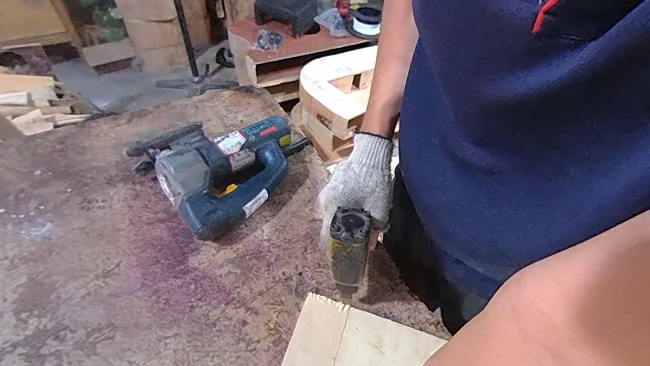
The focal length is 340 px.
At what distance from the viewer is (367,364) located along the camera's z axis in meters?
0.422

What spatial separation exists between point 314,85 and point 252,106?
80.2 centimetres

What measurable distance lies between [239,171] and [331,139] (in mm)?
978

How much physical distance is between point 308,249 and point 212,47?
2.096m

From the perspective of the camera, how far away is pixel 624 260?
0.131 m

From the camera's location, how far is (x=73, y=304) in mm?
445

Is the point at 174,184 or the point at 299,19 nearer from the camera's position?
the point at 174,184

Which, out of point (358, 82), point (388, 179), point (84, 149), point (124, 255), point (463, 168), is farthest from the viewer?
point (358, 82)

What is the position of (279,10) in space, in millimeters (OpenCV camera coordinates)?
(-232, -882, 1729)

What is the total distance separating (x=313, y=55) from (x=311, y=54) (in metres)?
0.055

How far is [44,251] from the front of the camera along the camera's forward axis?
0.488 meters

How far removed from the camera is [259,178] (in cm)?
56.2

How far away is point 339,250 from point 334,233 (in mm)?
23

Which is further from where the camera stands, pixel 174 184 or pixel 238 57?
pixel 238 57

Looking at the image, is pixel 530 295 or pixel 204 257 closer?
pixel 530 295

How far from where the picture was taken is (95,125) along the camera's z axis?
0.677 meters

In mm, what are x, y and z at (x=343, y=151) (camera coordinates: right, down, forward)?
(88, -150, 1588)

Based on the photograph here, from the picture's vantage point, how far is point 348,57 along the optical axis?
1575 mm

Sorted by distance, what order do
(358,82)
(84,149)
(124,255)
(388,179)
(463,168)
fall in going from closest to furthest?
1. (463,168)
2. (388,179)
3. (124,255)
4. (84,149)
5. (358,82)

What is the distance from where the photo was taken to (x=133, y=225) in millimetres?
530

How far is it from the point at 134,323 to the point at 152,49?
1.985m

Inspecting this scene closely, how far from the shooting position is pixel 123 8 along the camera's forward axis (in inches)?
65.68

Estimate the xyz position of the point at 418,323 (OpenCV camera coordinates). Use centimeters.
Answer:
(12.9, 19.4, 46.7)
